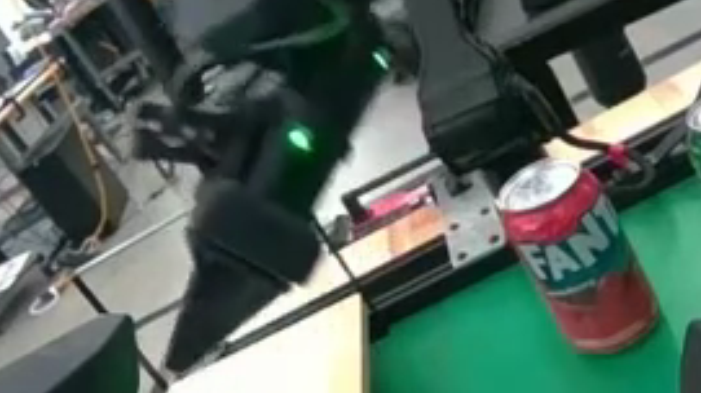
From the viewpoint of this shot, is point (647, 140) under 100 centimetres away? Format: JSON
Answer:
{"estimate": true}
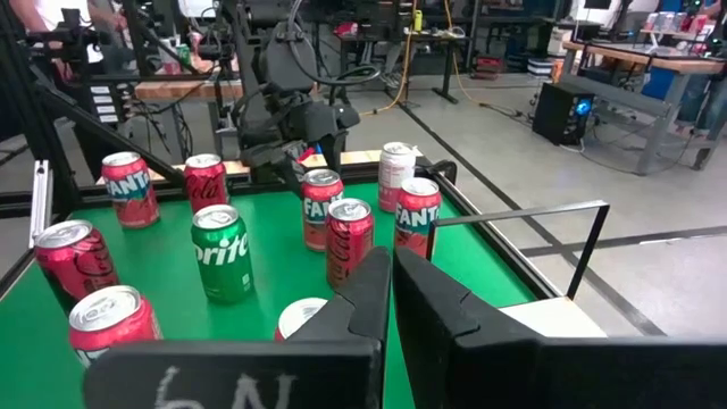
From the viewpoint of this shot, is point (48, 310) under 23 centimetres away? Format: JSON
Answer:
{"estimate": false}
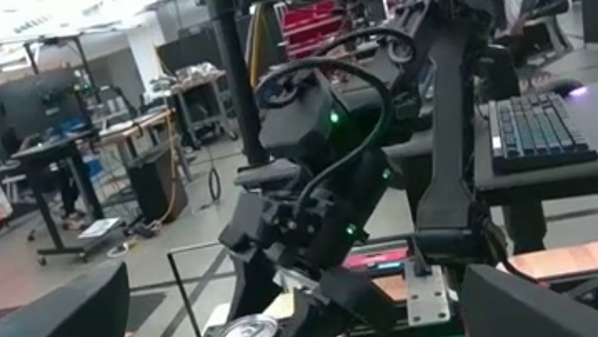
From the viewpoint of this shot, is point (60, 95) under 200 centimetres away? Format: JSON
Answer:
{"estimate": false}
